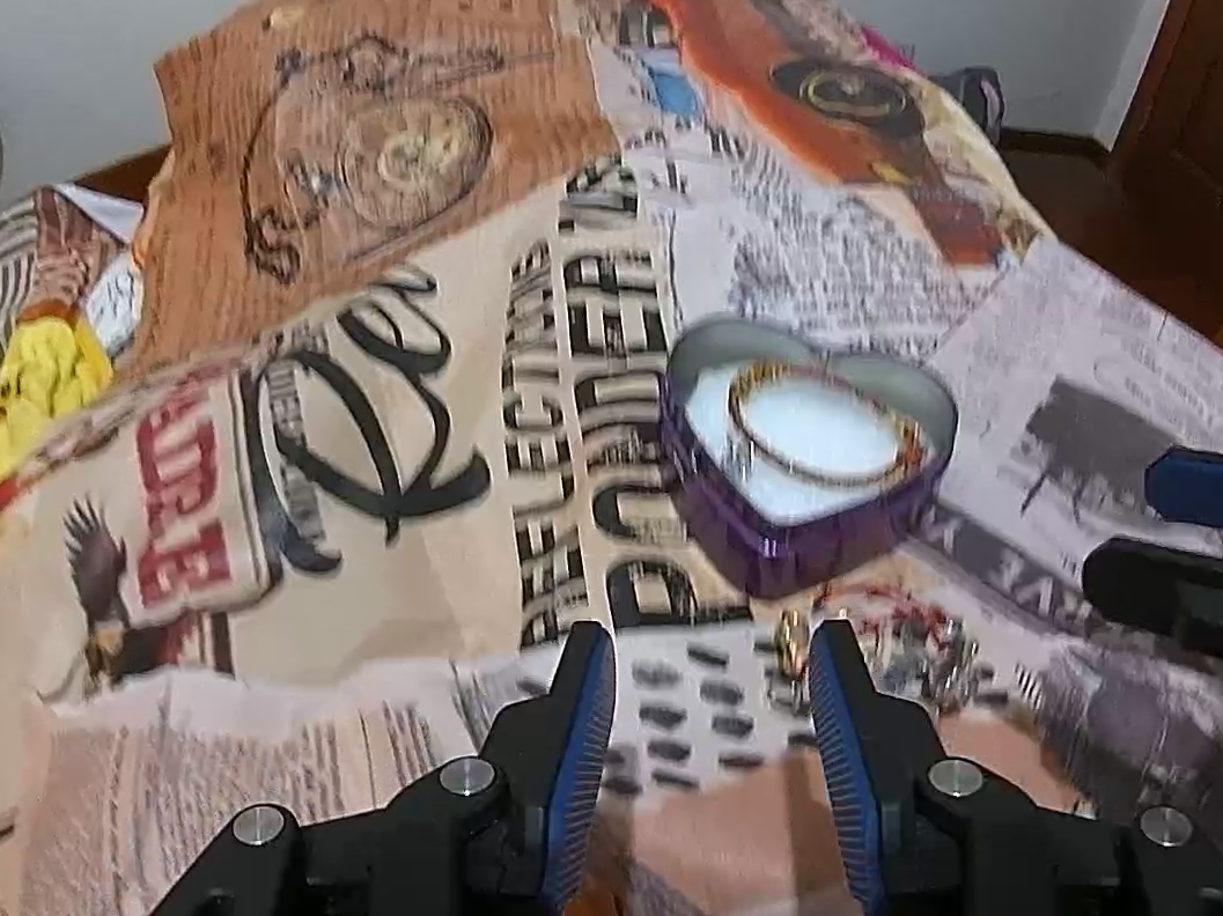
To fit around the purple heart-shaped box, the fingers should spread 8.8 cm.
